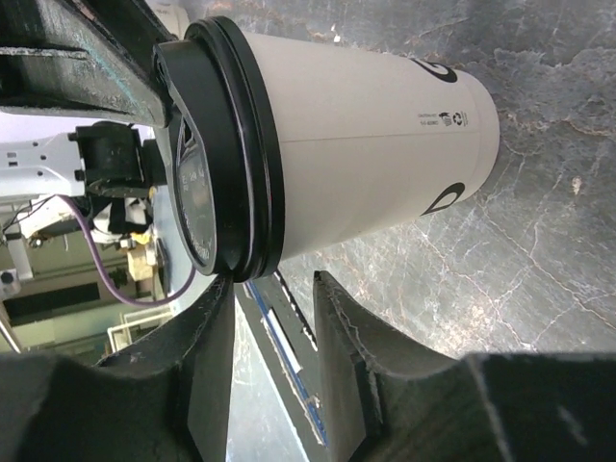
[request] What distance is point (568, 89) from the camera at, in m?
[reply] Around 0.146 m.
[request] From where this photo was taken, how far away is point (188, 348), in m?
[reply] Around 0.077 m.
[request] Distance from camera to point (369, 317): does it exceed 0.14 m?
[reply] No.
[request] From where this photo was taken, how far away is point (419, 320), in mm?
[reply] Around 231 mm.
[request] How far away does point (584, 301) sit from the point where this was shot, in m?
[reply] Around 0.153 m.
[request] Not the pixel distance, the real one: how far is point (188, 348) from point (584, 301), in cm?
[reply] Around 14.3 cm.
